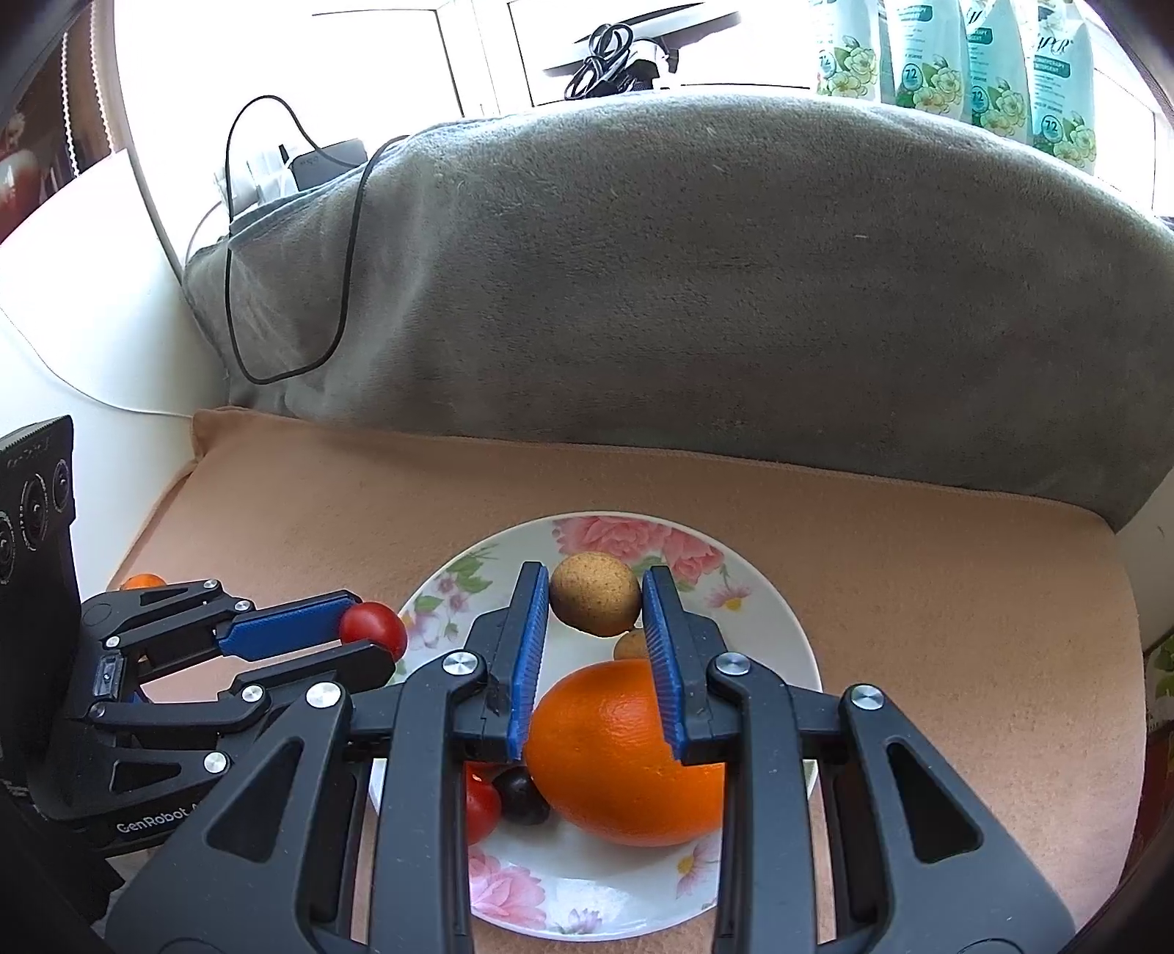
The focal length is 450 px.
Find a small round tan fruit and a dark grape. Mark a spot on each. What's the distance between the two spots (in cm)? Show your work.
Small round tan fruit: at (595, 593), depth ~ 11.4 cm
Dark grape: at (519, 797), depth ~ 13.1 cm
Gap in the image plane ~ 9.2 cm
Depth gap = 13.1 - 11.4 = 1.7 cm
Distance = sqrt(gap in the image plane**2 + depth gap**2) = sqrt(9.2**2 + 1.7**2) = 9.4 cm
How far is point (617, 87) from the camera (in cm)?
14.9
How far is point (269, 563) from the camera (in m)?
0.260
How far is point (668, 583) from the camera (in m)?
0.112
